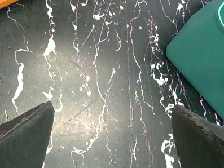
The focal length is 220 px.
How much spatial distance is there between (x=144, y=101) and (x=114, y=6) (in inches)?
6.74

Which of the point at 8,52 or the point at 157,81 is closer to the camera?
the point at 8,52

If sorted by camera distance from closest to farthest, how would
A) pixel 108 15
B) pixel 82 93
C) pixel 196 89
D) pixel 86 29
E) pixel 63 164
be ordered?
pixel 63 164 < pixel 82 93 < pixel 86 29 < pixel 108 15 < pixel 196 89

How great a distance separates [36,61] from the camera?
0.972ft

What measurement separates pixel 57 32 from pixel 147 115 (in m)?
0.187

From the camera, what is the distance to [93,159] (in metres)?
0.293

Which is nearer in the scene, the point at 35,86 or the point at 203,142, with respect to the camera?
the point at 203,142

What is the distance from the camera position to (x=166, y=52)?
0.398 metres

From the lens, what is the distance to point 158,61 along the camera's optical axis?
39.2cm

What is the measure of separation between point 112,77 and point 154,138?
0.115m

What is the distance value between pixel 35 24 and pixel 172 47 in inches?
8.92

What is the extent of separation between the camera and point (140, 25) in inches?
15.63

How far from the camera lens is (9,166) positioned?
9.0 cm

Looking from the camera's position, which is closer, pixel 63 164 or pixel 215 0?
pixel 63 164

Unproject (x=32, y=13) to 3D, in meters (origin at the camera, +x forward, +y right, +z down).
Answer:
(0.313, -0.113, -0.101)

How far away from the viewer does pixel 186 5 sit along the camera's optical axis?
473 millimetres

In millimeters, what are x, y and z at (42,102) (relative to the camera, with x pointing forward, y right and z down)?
(285, -90, 23)

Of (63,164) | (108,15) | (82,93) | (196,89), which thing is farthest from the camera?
(196,89)

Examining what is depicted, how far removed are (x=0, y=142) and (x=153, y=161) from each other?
285 mm

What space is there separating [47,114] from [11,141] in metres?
0.046

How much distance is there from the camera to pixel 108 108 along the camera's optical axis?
0.324 metres

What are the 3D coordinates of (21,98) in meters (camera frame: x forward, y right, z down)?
(0.275, -0.112, 0.018)

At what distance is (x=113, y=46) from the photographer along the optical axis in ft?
1.175
